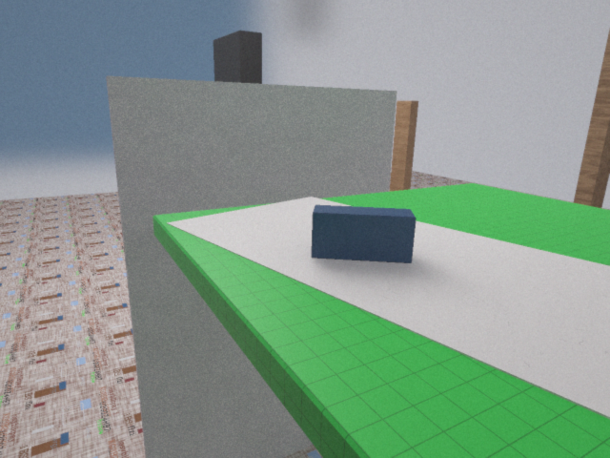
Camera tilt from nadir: 74 deg
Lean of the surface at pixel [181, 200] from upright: 0 deg
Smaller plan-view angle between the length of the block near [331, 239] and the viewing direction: 85 deg
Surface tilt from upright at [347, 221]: 0 deg
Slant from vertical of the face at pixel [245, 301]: 90 deg
